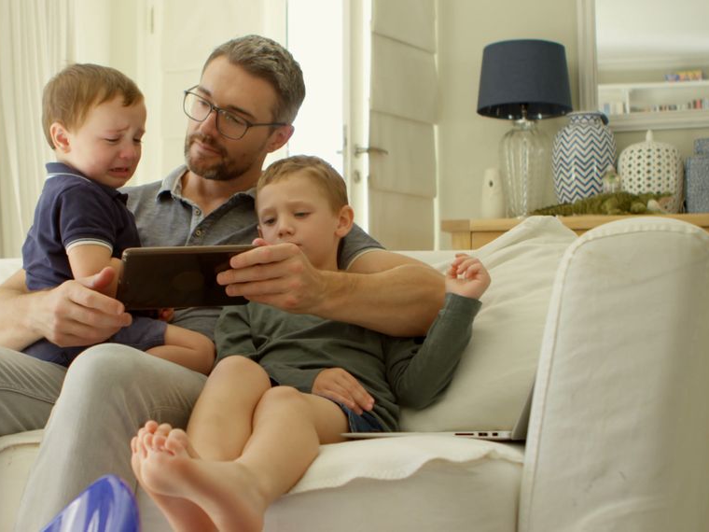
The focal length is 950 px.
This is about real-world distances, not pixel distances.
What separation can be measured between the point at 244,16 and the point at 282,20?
18cm

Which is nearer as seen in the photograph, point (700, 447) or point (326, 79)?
point (700, 447)

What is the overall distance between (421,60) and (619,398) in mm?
3064

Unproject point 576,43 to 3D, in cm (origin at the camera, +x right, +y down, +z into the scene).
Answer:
(93, -94, 406)

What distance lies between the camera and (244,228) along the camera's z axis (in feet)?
6.21

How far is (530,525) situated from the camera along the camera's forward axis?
123 cm

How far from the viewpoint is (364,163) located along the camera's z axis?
4025 mm

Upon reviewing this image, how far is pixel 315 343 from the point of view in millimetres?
1621

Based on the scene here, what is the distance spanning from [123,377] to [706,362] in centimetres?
76

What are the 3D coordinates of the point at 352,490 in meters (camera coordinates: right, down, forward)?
(0.00, 0.28, 1.20)

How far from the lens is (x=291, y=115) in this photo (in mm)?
2062

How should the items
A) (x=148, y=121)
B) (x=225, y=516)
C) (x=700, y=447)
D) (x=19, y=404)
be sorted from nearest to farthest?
(x=225, y=516)
(x=700, y=447)
(x=19, y=404)
(x=148, y=121)

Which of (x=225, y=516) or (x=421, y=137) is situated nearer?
(x=225, y=516)

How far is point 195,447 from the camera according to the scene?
1.24 m

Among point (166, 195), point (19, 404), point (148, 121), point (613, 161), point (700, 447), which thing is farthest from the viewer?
point (148, 121)

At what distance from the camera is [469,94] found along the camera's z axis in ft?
13.7

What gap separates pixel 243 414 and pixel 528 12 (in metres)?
3.21

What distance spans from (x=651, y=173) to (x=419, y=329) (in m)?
2.39

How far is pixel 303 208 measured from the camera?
1678 millimetres

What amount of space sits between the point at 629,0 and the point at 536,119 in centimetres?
63

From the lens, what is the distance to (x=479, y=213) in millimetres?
4179

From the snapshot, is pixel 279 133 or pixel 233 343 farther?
pixel 279 133

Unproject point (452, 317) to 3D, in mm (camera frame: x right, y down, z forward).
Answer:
(157, 83, 1532)
